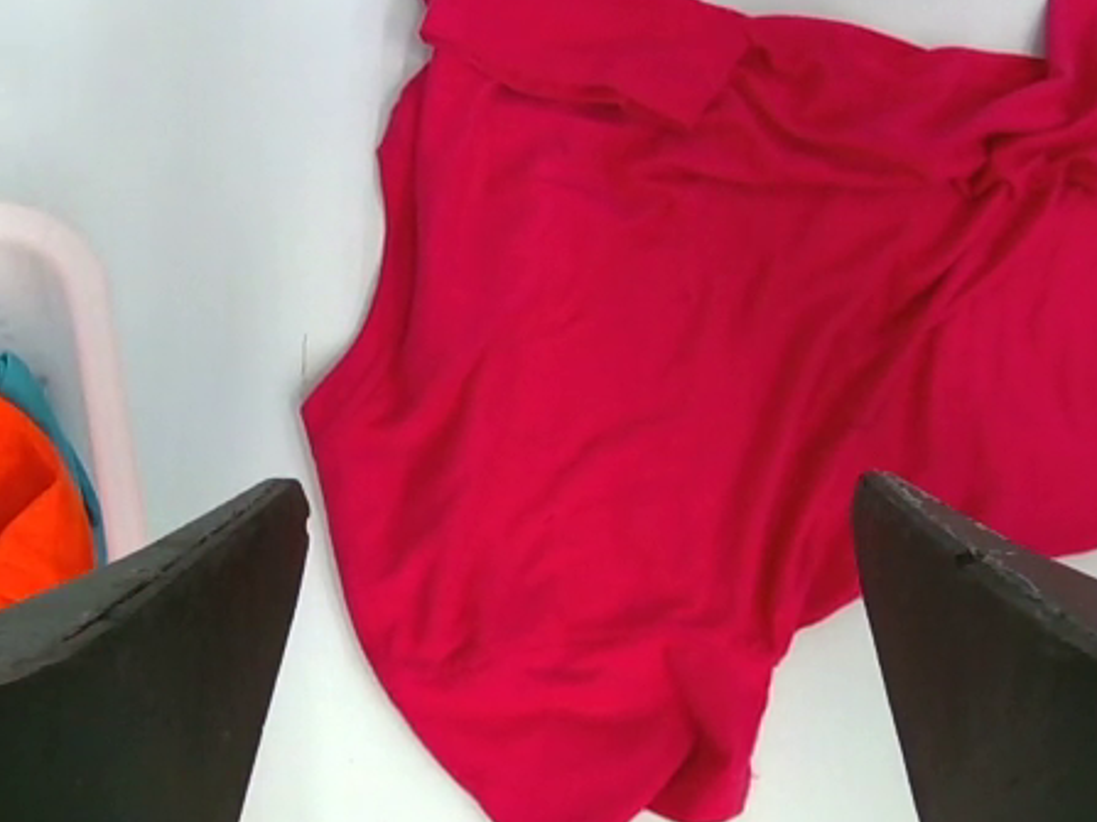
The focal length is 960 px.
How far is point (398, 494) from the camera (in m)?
0.455
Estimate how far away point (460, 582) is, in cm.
45.6
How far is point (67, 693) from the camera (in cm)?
8.1
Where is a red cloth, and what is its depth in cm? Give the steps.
Location: (717, 261)
Edges: (687, 820), (810, 20)
Span in the image = sqrt((810 - 687)**2 + (820 - 20)**2) = 809 px
Real span ~ 44.2 cm
Depth = focal length * real span / span in the image = 960 * 44.2 / 809 = 52.4 cm
